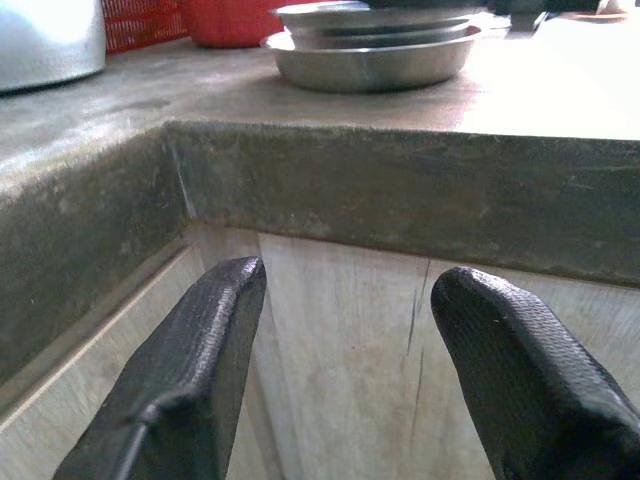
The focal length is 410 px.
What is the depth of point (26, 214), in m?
0.18
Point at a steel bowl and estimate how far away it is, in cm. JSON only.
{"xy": [403, 67], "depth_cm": 26.3}
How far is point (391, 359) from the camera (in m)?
0.35
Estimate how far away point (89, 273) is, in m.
0.22
